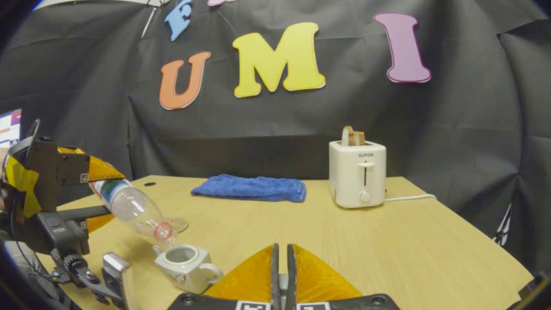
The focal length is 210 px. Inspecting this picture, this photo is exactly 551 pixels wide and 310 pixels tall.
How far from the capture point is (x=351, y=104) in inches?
24.49

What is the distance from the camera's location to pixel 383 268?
8.86 inches

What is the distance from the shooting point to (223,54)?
80.2cm

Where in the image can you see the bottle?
(135,209)

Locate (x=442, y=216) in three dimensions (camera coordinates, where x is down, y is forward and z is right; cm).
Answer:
(15.6, 32.6, 36.8)

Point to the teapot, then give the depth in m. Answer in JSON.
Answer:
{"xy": [187, 264], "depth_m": 0.192}

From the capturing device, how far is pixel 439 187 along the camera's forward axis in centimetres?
54.2

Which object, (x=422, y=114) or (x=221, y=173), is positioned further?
(x=221, y=173)

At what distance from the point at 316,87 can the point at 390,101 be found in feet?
0.840

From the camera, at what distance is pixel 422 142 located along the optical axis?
55.7 cm

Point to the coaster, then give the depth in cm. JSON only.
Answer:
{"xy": [179, 222], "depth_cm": 42.0}

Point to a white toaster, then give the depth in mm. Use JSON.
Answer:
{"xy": [357, 173], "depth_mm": 440}

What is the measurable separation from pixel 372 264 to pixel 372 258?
0.019 metres

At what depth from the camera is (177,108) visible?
90.3 cm

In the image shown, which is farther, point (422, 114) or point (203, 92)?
point (203, 92)

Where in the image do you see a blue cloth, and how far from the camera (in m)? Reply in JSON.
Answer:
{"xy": [251, 188], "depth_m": 0.624}

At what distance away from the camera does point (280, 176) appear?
30.16 inches

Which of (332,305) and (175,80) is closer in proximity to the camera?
(332,305)

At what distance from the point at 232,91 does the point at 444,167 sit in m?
0.863

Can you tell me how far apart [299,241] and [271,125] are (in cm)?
50.3

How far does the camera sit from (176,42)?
3.015 feet

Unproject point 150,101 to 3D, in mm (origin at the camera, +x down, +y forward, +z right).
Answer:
(-340, 967, -704)
